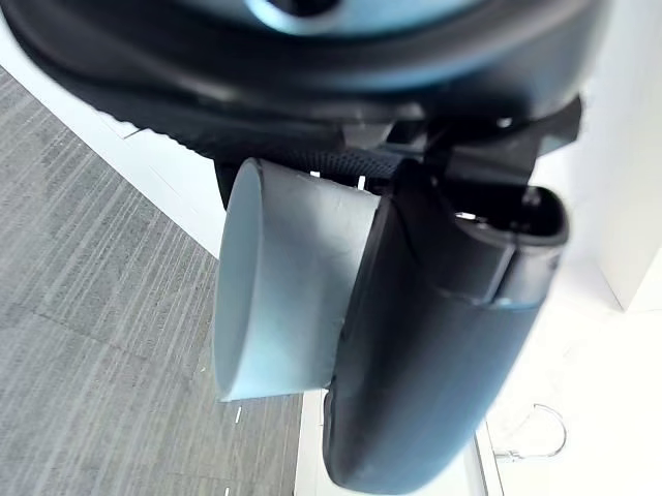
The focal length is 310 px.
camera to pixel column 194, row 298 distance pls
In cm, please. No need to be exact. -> around 99 cm
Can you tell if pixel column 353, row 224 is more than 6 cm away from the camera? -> yep
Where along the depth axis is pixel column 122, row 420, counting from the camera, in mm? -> around 721 mm
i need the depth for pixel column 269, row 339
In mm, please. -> around 82 mm
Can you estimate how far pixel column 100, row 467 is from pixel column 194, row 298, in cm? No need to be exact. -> around 47 cm
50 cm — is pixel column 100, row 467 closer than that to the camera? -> nope
